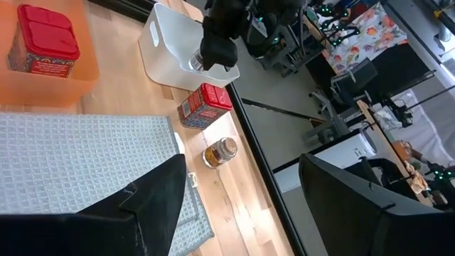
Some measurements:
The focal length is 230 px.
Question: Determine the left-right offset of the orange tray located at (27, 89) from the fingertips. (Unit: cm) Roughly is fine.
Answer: left: 23 cm

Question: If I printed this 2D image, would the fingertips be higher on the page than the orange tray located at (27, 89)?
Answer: no

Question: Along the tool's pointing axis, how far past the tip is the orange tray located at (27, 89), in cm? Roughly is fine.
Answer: 15 cm

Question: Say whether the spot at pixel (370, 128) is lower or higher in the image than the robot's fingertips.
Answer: higher

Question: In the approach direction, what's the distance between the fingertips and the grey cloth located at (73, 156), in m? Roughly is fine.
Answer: 0.15 m

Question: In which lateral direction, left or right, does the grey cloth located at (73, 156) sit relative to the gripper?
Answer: left

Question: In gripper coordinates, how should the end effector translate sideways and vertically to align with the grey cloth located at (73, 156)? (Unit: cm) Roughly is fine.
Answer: left: 19 cm, down: 7 cm

